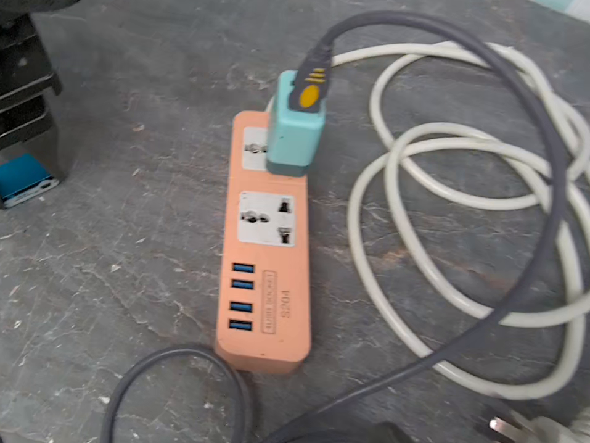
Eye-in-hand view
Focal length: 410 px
Based on this photo, what's the distance between pixel (216, 361) and pixel (451, 244), in cm? Don't use digits.
seventeen centimetres
Based on this photo, what's the distance between pixel (4, 208) and pixel (225, 30), in cm? Don't use digits.
twenty-four centimetres
Based on this photo, what's the distance between pixel (224, 294) and pixel (209, 194), in cm? Don't use digits.
nine centimetres
Guess how far pixel (10, 256) is from the lens. [cm] Don't use digits.
twenty-four centimetres
Between pixel (451, 244) and pixel (216, 361), which is at greater depth?
pixel (451, 244)
At what distance from the camera does pixel (225, 30) appear, in cm? Don't use digits.
thirty-eight centimetres
